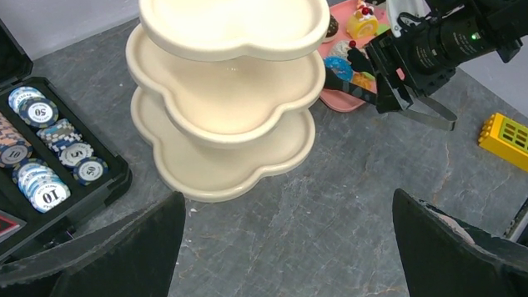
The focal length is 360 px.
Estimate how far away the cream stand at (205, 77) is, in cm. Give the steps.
Physical size ≈ 22.9 cm
Edge pixels: (133, 77), (324, 77)
Size in pixels = 324 − 133 = 191 px
Distance = focal length × physical size ÷ size in pixels = 360 × 22.9 ÷ 191 = 43.2 cm
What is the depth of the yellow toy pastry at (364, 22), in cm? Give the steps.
Physical size ≈ 5.8 cm
Edge pixels: (347, 30), (375, 18)
Size in pixels = √((375 − 347)² + (30 − 18)²) = 30 px
Distance = focal length × physical size ÷ size in pixels = 360 × 5.8 ÷ 30 = 69.6 cm
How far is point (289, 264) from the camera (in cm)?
46.9
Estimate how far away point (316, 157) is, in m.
0.562
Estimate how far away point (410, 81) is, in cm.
45.3
